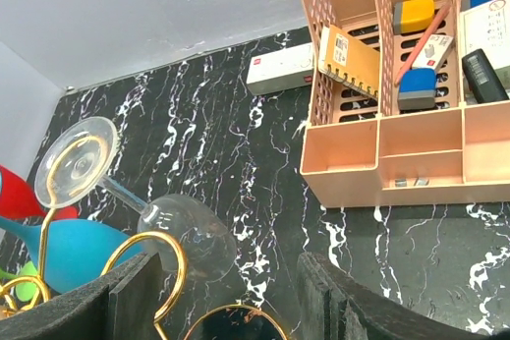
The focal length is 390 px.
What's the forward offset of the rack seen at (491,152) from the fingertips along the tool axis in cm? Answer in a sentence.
The gripper's remaining advance to be level with the rack seen at (491,152) is 22.2 centimetres.
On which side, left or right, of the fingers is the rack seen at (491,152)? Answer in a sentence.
To line up with the rack seen at (491,152), the gripper must shift right.
